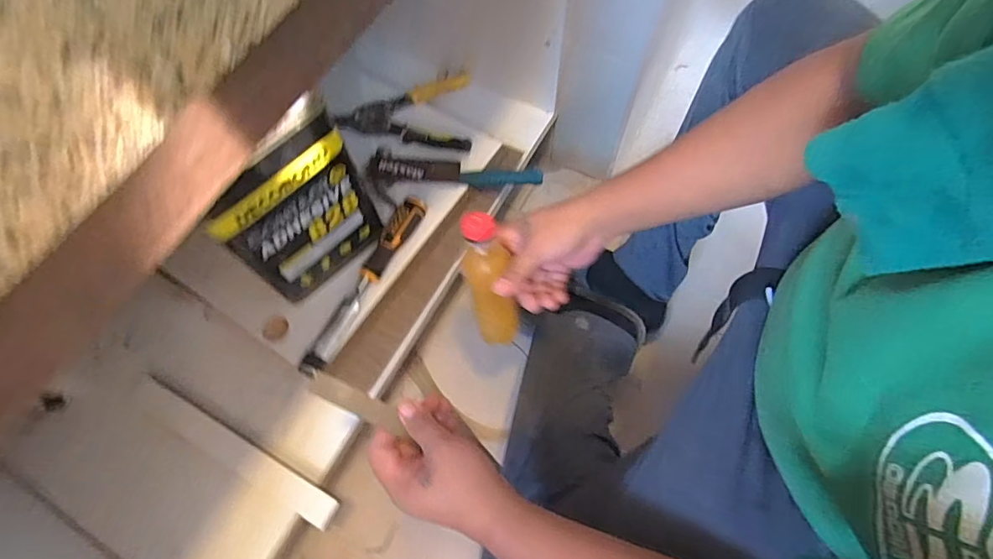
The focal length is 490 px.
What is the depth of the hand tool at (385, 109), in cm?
76.4
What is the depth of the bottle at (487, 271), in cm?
52.3
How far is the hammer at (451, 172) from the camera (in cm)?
71.8
